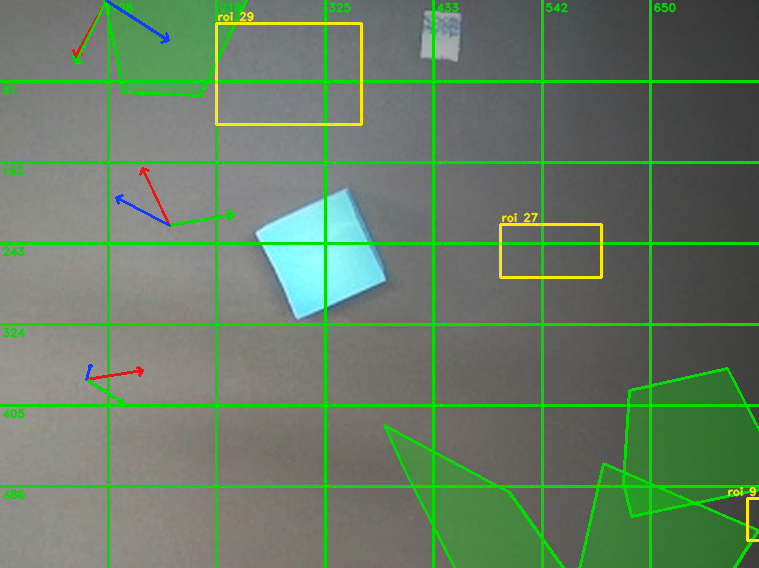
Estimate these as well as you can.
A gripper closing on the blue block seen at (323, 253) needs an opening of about 64 millimeters.
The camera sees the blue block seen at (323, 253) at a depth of 504 millimeters.
